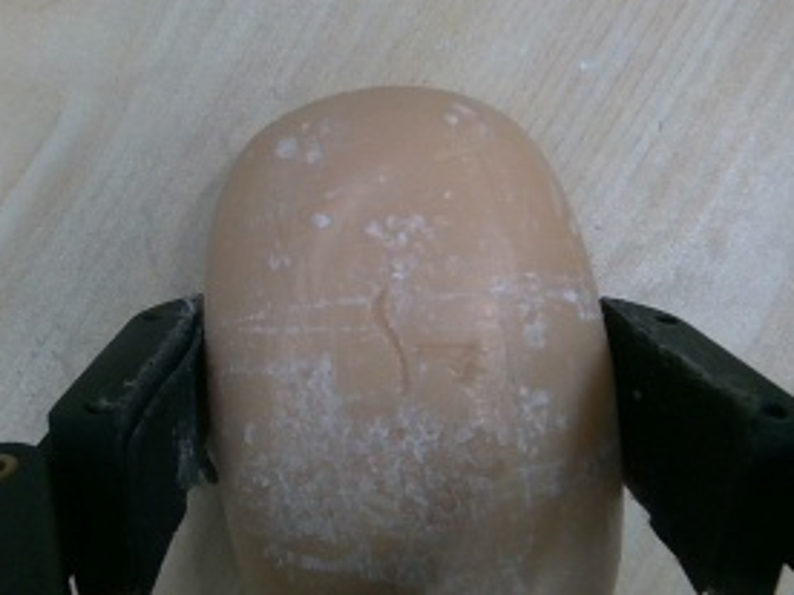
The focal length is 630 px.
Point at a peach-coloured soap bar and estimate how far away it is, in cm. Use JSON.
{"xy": [415, 412], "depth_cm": 7.0}
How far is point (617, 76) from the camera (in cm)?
11.2
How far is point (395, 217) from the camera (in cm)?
7.4
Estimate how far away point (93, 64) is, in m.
0.112
